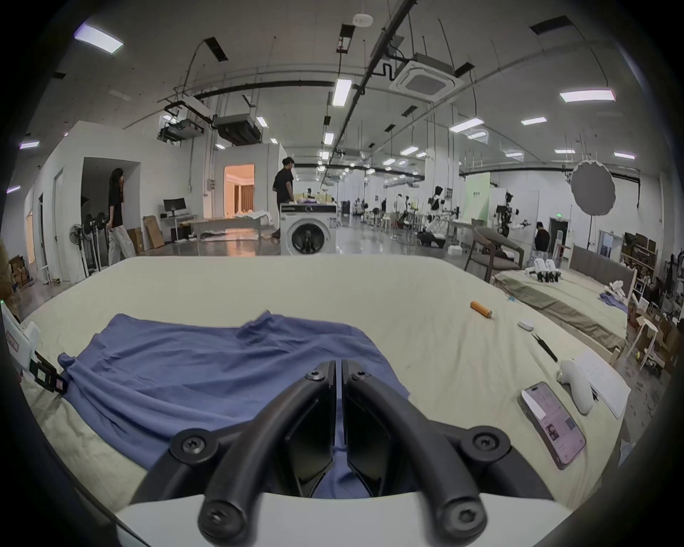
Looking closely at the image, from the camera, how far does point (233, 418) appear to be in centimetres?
18.6

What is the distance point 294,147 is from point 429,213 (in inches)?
276.36

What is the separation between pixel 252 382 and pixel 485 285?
83.2cm

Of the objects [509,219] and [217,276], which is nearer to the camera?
[217,276]

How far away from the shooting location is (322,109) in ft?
21.224

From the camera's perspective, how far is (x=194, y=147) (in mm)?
4404

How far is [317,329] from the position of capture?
0.355 m

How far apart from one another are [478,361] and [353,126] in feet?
32.882

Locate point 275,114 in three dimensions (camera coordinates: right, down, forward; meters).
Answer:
(-2.807, -6.756, 6.493)

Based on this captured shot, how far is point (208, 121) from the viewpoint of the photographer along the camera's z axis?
384.4 centimetres

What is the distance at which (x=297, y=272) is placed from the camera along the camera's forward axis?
72.8cm

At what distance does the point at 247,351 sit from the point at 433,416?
0.973 ft

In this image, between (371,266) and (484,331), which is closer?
(484,331)

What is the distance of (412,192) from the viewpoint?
7535mm

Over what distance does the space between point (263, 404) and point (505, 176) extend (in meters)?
11.045

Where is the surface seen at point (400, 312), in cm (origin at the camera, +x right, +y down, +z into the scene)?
(14.2, 9.3, 47.4)

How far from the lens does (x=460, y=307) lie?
497 millimetres

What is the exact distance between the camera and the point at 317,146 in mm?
7843

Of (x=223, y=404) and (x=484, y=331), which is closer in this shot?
(x=223, y=404)

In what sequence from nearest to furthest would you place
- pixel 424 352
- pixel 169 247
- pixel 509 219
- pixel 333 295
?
pixel 424 352, pixel 333 295, pixel 509 219, pixel 169 247

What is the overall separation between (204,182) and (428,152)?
759.8 centimetres

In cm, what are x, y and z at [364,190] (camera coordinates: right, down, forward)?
(90.0, -334.1, 762.8)

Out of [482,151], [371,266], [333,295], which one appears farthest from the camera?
[482,151]
